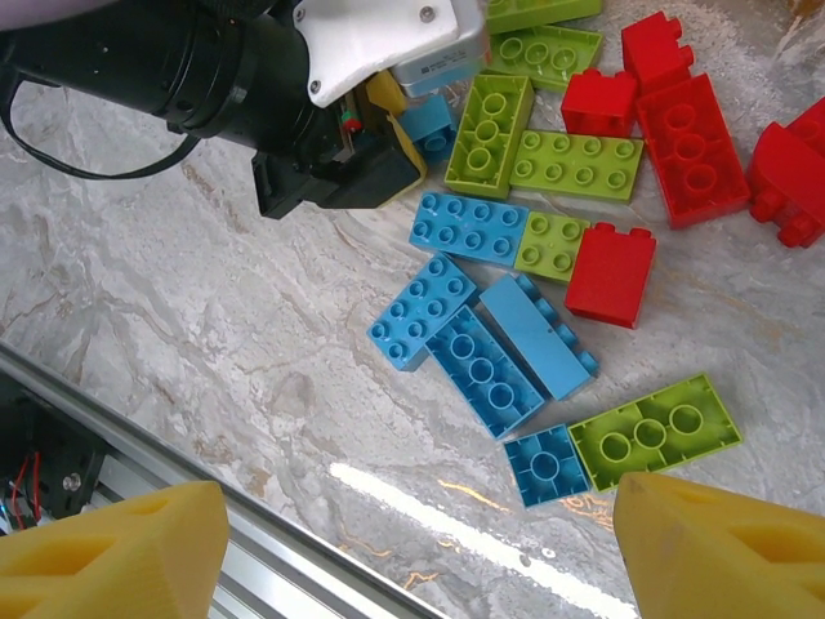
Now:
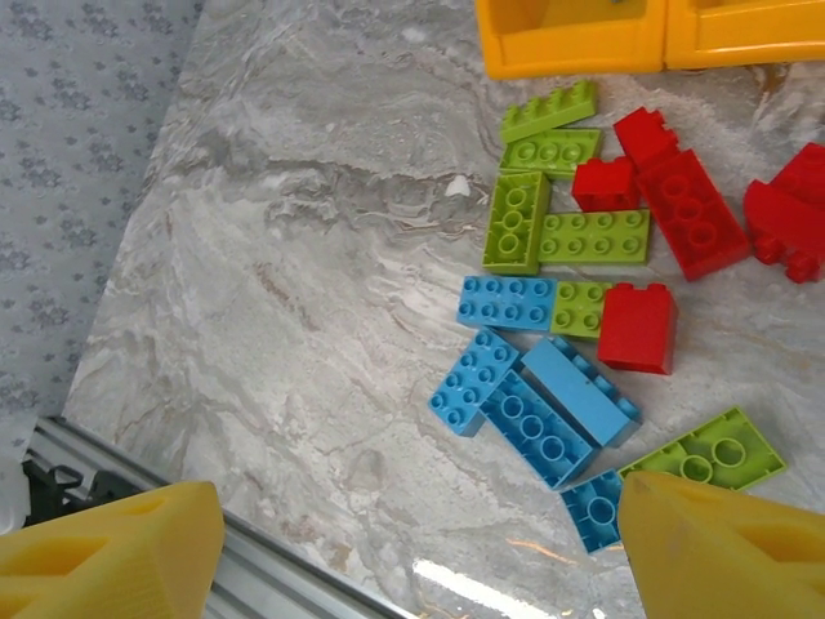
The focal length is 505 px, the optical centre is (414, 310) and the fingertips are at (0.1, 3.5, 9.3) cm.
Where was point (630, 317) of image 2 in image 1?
[606, 264]
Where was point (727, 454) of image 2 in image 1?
[684, 421]
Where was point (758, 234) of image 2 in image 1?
[763, 186]
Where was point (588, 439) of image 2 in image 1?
[541, 390]
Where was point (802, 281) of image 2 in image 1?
[793, 245]
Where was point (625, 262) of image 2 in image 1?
[607, 198]
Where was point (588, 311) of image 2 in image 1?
[560, 250]
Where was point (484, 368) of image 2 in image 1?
[435, 299]
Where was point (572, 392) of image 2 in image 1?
[532, 340]
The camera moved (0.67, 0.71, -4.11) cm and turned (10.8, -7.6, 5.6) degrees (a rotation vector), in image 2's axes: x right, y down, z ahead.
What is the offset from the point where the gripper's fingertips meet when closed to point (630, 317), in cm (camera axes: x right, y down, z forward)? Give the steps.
Match in image 1: (606, 264)
Lens distortion: small
Corrected for the turn = (606, 264) rotated by (-10.8, 7.6, -5.6) degrees = (685, 336)
Parallax in x = 685 - 630 = 55 px
Pixels from centre = 685 - 414 = 271 px
Depth = (focal length * move right - pixels from centre * move ahead) / parallax = (505 * 0.67 - 271 * (-4.11)) / 55 = (338.35 - (-1113.81)) / 55 = 1452.16 / 55 = 26.4 cm
Right of the camera = (x - centre x) * depth / focal length = (630 - 414) * 26.4 / 505 = 11.3 cm
Down from the camera = (y - centre y) * depth / focal length = (317 - 310) * 26.4 / 505 = 0.4 cm
From the fingertips = (right, down, depth) - fingertips = (11.3, 0.4, 26.4) - (0.1, 3.5, 9.3) = (11.2, -3.1, 17.1) cm
Would closing now pinch that exact spot? no
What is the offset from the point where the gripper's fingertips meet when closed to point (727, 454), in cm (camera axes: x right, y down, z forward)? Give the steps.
Match in image 1: (684, 421)
Lens distortion: small
Corrected for the turn = (684, 421) rotated by (-10.8, 7.6, -5.6) degrees = (814, 506)
Parallax in x = 814 - 727 = 87 px
Pixels from centre = 814 - 414 = 400 px
Depth = (focal length * move right - pixels from centre * move ahead) / parallax = (505 * 0.67 - 400 * (-4.11)) / 87 = (338.35 - (-1644)) / 87 = 1982.35 / 87 = 22.8 cm
Right of the camera: about 14.3 cm
Down from the camera: about 6.6 cm
From the fingertips = (right, down, depth) - fingertips = (14.3, 6.6, 22.8) - (0.1, 3.5, 9.3) = (14.2, 3.1, 13.5) cm
Would closing now pinch that exact spot? no
